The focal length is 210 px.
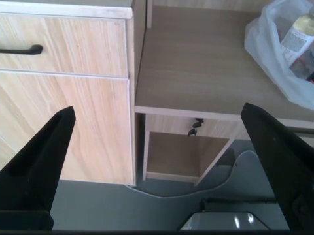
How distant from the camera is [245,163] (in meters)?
1.204

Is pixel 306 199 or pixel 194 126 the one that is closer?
pixel 306 199

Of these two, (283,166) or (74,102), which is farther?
(74,102)

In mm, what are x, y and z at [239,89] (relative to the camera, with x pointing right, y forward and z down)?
(205, 576, -70)

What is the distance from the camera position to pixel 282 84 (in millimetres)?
541

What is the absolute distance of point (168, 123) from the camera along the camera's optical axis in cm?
58.7

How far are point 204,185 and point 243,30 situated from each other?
2.411 feet

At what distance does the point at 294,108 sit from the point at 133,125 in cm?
39.3

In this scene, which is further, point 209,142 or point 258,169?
point 258,169

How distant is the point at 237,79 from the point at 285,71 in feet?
0.363

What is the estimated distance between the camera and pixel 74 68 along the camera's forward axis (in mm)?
401

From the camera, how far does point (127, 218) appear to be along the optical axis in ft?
3.293

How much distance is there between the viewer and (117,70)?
402mm

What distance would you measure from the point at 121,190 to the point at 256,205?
0.651 metres

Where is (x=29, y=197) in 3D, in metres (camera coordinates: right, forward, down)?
(-0.047, 0.075, 0.030)

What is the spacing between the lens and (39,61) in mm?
386

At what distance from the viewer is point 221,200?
3.559ft
